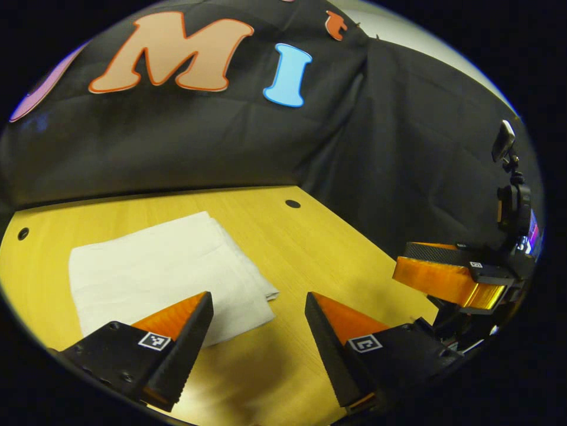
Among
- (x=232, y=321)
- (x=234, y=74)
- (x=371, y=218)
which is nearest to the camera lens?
(x=232, y=321)

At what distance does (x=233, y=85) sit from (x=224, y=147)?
17.8cm

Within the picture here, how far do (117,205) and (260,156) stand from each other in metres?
0.406

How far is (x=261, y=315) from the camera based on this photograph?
0.223 meters

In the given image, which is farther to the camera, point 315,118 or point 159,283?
point 315,118

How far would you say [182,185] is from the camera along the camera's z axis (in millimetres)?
424

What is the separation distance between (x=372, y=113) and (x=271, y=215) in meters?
0.550

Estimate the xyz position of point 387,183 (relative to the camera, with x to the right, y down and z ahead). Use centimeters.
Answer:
(37.6, -11.8, 59.7)

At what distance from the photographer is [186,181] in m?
0.422

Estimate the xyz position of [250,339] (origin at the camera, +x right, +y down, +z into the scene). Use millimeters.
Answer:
(-37, 184, 188)

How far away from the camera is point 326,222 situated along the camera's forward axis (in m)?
0.498

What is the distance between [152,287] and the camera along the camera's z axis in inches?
7.81

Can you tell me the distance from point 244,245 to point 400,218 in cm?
57.3

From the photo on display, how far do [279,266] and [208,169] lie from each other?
31.9cm

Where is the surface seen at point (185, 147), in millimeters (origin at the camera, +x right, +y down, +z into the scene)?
(-219, -173, 367)

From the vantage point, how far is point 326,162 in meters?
0.662

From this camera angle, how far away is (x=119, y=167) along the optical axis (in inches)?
11.46

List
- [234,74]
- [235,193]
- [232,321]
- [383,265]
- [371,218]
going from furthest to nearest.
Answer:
[371,218]
[235,193]
[383,265]
[234,74]
[232,321]

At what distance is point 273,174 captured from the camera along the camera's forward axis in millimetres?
557

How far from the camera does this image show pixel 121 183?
12.49 inches

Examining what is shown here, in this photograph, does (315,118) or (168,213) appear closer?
(168,213)

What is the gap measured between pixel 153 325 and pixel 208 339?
5.65 inches

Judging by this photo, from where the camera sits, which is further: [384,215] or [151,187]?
[384,215]
